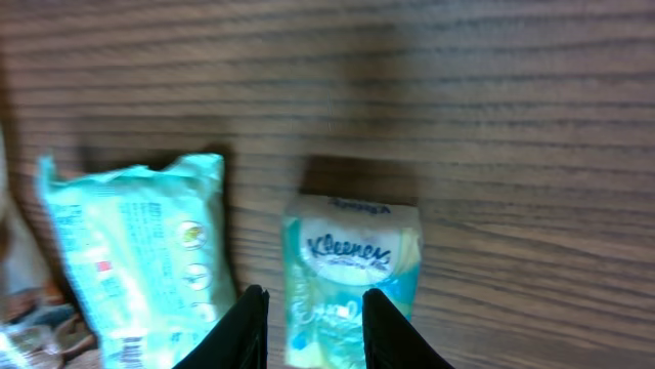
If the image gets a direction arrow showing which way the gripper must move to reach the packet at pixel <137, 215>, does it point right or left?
Left.

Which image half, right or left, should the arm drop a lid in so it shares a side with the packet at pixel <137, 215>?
Left.

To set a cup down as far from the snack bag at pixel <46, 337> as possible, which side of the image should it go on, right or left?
Right.

